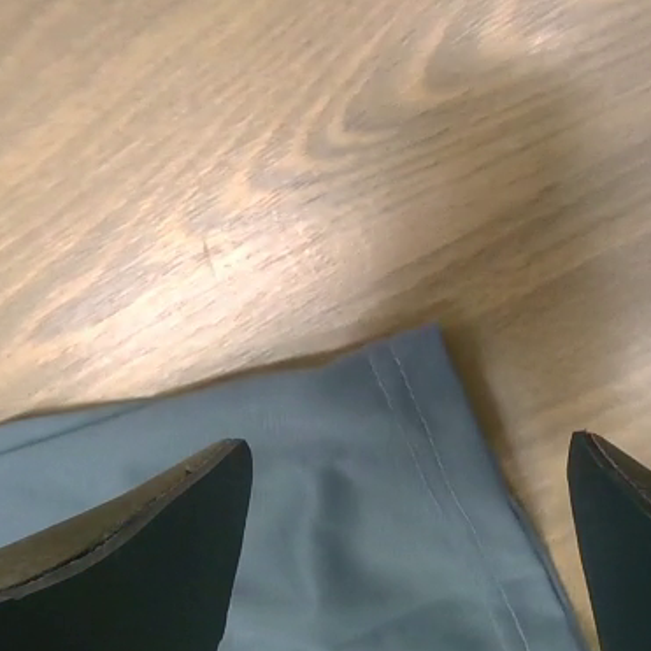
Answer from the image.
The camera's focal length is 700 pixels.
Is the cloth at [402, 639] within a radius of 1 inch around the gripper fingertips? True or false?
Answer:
False.
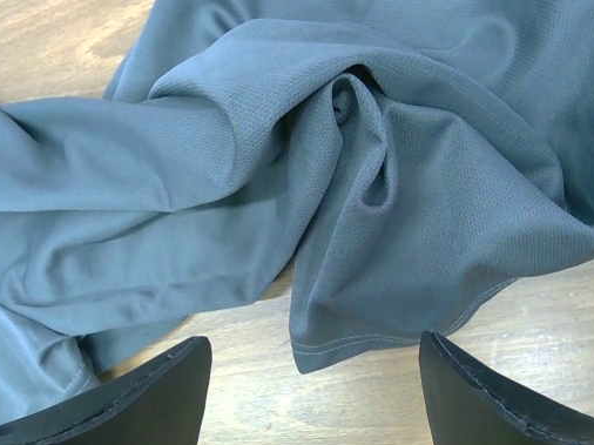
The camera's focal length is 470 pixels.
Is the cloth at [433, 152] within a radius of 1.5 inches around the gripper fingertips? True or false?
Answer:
False.
